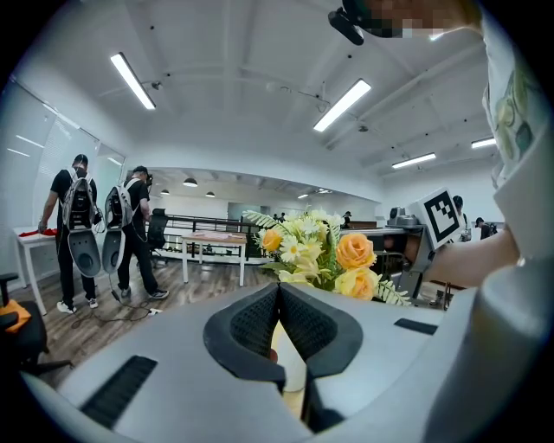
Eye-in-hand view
* **distance camera to point (173,141):** 260 cm.
* **point (336,123) z-depth:** 285 cm.
* **point (330,187) distance to camera:** 388 cm.
